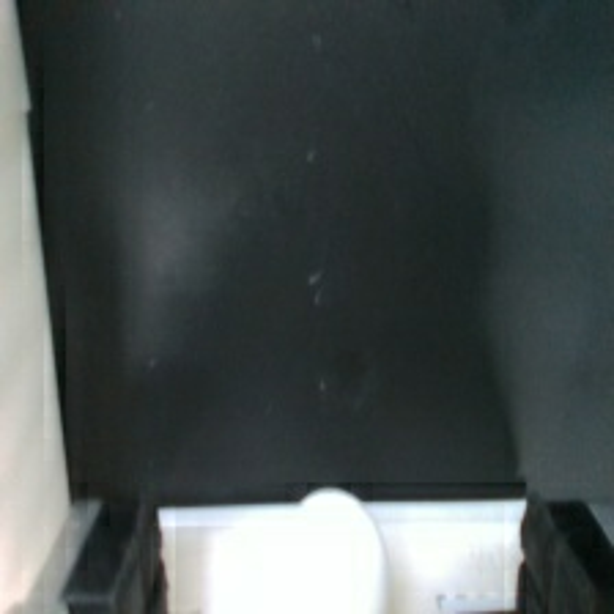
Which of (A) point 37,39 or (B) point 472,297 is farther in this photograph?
(B) point 472,297

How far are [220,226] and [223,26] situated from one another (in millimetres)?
22

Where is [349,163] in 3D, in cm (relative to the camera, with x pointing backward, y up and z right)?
(-9.0, 1.6, 0.8)

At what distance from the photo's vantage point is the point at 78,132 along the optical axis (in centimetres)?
8.4

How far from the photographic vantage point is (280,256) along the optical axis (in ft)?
0.31

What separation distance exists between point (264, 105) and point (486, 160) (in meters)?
0.05

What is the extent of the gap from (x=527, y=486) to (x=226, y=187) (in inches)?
3.46

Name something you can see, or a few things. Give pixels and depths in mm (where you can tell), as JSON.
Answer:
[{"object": "rounded knob", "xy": [330, 535]}, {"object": "white strip", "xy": [23, 330]}, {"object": "black table", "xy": [302, 248], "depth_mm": 93}]

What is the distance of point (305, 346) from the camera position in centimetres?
9.9

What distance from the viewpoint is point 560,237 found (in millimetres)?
98

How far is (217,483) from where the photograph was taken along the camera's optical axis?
0.10 meters

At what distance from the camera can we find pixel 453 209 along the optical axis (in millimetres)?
94

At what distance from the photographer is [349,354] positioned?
10.0cm

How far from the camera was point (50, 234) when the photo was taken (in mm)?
85

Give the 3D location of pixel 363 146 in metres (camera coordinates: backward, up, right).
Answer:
(-0.089, 0.018, 0.011)

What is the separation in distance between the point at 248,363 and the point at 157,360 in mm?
20

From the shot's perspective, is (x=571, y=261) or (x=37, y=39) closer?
(x=37, y=39)
